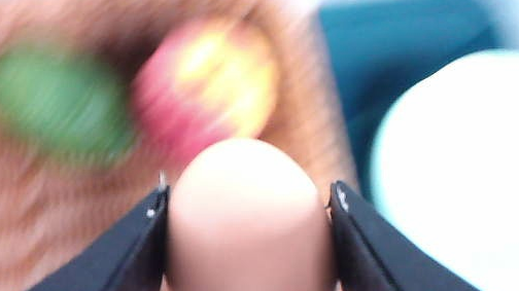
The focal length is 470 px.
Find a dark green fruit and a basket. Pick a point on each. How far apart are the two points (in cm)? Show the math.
Dark green fruit: pixel (59, 98), depth ≈ 23.5 cm
Basket: pixel (10, 216), depth ≈ 24.9 cm
Difference in the image plane ≈ 7.0 cm
Depth difference = 24.9 - 23.5 = 1.4 cm
Total distance = sqrt(difference in the image plane^2 + depth difference^2) = sqrt(7.0^2 + 1.4^2) = 7.1 cm
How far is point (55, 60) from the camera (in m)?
0.240
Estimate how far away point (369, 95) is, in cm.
33.5
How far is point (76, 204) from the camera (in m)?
0.272
